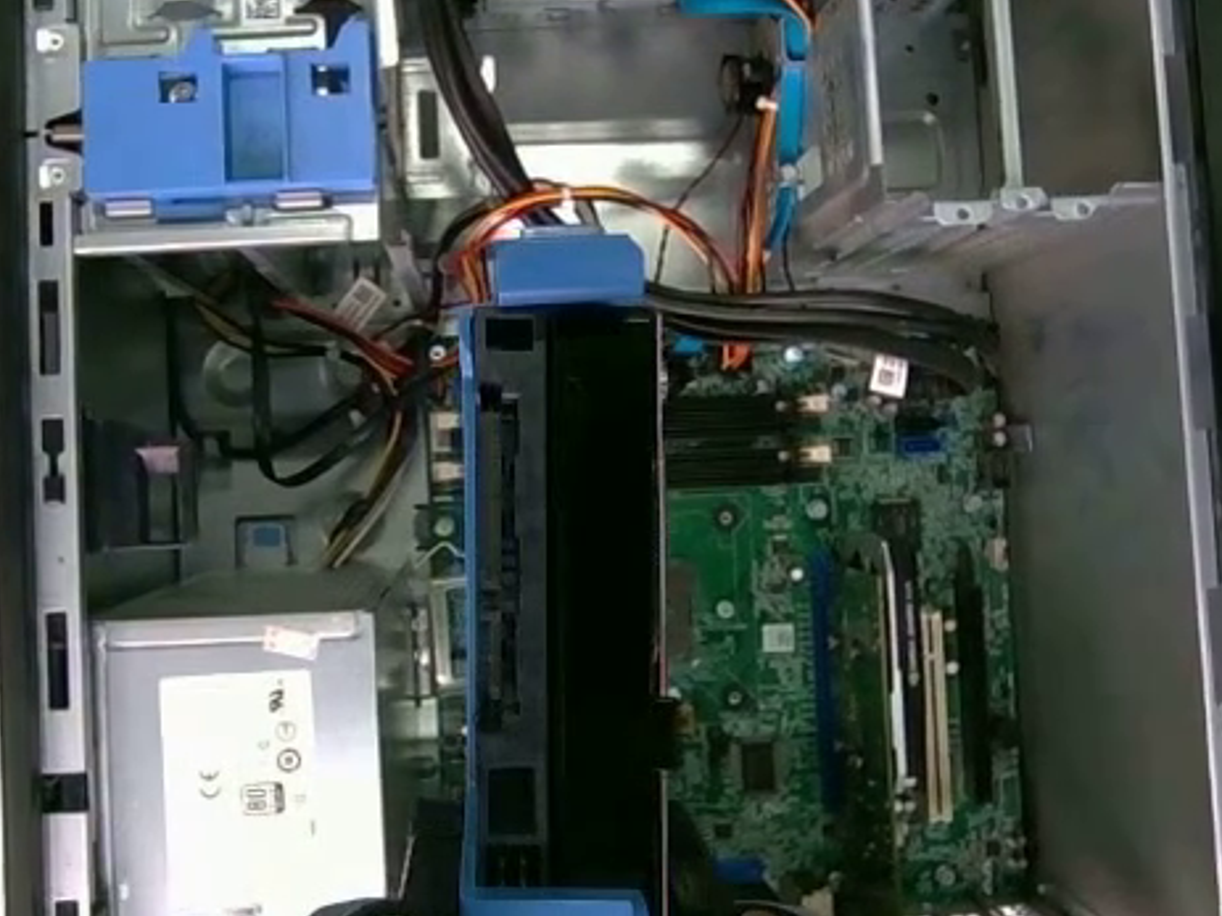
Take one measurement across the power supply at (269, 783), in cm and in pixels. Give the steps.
True size ≈ 7.8 cm
Opposite edges: (103, 792), (380, 778)
Size in the image = √((380 - 103)² + (792 - 778)²) = 277 px
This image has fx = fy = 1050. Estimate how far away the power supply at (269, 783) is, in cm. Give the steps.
Distance from the camera = focal length · true size / size in the image = 1050 · 7.8 / 277 = 29.6 cm
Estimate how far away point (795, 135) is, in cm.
38.8
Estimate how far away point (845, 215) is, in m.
0.35
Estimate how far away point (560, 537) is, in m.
0.13
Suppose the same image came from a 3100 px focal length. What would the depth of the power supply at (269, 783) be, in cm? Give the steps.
Distance from the camera = focal length · true size / size in the image = 3100 · 7.8 / 277 = 87.3 cm
